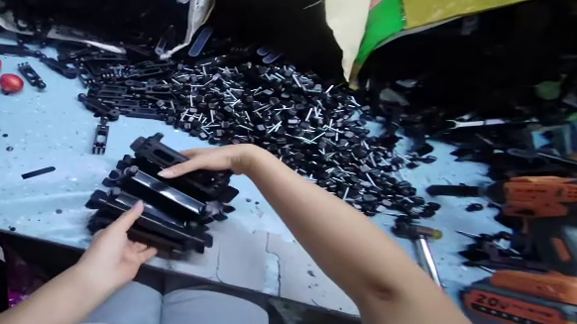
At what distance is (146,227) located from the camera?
1.241 feet

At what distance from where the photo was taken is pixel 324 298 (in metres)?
0.500

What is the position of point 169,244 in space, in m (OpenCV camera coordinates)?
(-0.139, 0.144, 0.393)

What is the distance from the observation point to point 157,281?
472 mm

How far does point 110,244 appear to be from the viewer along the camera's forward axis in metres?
0.280

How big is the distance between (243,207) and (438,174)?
0.427 m

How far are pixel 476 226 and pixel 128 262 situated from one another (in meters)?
0.624

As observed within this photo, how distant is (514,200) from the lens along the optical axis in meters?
0.619

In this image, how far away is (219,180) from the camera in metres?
0.428

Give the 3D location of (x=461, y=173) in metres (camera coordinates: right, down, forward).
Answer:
(0.291, 0.032, 0.840)

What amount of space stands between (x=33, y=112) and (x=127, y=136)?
186 mm

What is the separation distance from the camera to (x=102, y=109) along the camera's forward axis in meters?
0.499

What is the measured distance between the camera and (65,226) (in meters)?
0.357

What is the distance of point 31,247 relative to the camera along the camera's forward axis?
476 mm

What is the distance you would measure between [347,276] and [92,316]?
0.304m

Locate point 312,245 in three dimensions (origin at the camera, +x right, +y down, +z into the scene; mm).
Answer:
(21, 111, 368)
